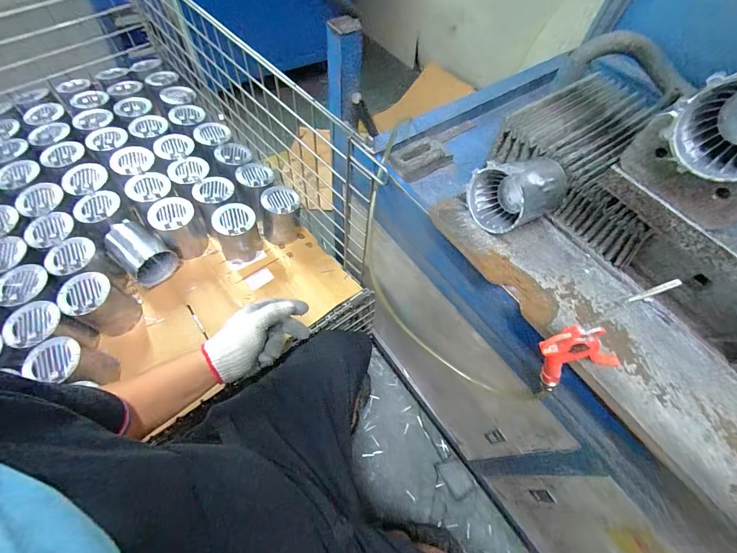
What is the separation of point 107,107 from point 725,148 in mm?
1183

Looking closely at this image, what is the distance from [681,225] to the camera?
386mm

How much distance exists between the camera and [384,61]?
1.75 metres

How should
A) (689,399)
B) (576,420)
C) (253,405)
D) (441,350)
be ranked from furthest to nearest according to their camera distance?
(441,350) → (253,405) → (576,420) → (689,399)

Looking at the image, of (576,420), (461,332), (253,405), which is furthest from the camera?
(461,332)

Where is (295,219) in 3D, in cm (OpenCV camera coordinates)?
(-18.1, -14.2, 86.0)

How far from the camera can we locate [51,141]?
0.79 m

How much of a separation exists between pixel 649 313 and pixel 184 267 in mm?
864

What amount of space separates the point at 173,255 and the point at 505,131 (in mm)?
702

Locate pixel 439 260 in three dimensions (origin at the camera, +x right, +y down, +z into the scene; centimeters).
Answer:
(12.2, -2.7, 60.1)

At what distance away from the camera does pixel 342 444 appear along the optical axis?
2.047 ft

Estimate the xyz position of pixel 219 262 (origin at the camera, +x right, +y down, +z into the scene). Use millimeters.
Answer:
(-344, -33, 803)

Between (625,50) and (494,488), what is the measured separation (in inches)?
42.50

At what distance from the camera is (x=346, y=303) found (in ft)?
2.63

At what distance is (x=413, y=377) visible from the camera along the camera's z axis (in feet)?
3.49

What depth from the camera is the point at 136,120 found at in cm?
83.1

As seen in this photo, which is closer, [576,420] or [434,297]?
[576,420]

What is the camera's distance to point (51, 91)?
2.973ft

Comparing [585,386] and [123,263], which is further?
[123,263]

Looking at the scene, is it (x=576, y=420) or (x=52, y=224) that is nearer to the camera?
(x=576, y=420)

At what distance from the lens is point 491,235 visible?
51.0 cm

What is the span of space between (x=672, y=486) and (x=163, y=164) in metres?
1.04

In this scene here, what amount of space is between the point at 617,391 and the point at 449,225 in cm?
28.8
